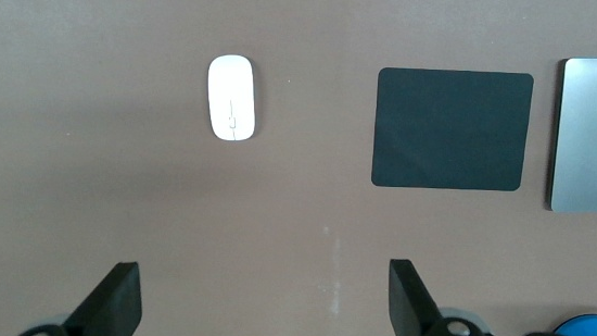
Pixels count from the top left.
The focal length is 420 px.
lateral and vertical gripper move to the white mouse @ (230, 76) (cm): 7.1 left; 7.0 up
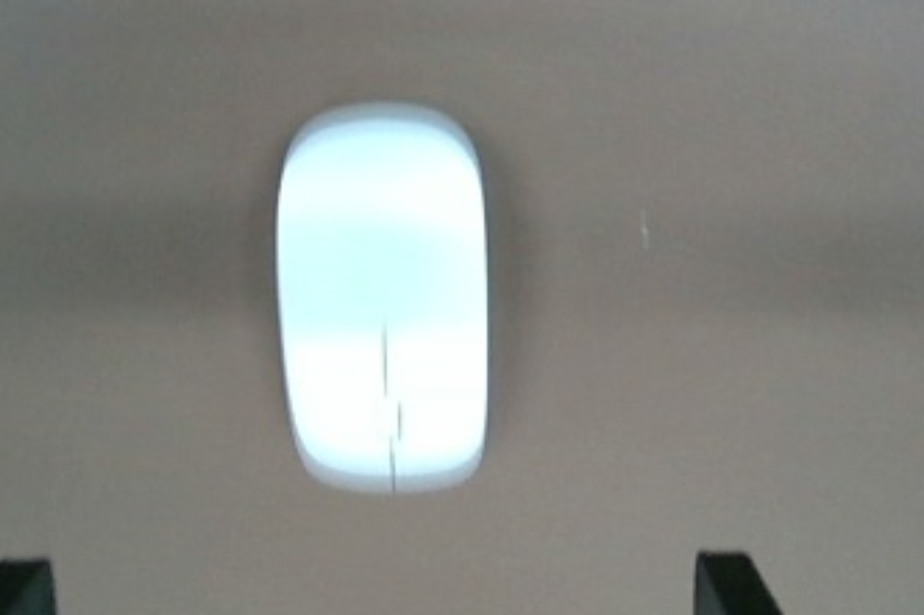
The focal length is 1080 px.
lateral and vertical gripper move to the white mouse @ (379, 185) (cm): 0.9 left; 4.5 up
